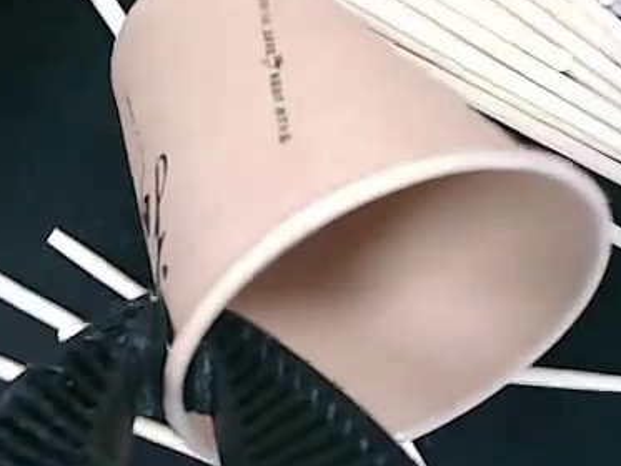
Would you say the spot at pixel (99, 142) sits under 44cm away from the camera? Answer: yep
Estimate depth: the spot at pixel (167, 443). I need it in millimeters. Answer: 252
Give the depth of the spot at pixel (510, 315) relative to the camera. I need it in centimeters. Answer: 16.9
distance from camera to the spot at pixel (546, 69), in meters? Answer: 0.234
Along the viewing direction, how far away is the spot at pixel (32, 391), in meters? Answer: 0.101
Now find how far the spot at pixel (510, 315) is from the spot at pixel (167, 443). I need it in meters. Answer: 0.133
